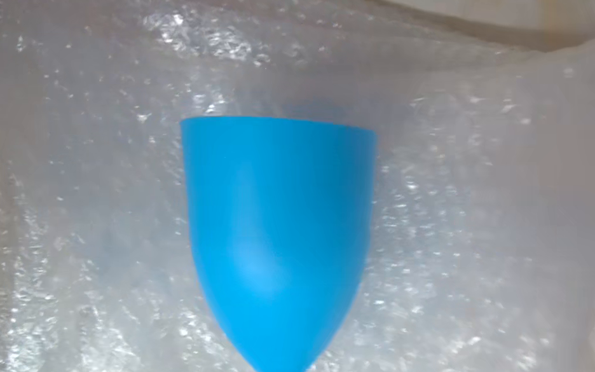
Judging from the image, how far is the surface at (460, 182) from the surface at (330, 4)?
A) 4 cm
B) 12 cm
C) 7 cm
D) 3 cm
B
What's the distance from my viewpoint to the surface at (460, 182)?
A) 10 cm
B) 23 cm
B
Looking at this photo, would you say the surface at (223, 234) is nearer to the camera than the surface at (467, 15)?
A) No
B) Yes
B
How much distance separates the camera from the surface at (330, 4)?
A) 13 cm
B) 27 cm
B
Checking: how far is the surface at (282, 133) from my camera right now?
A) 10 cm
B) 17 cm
B
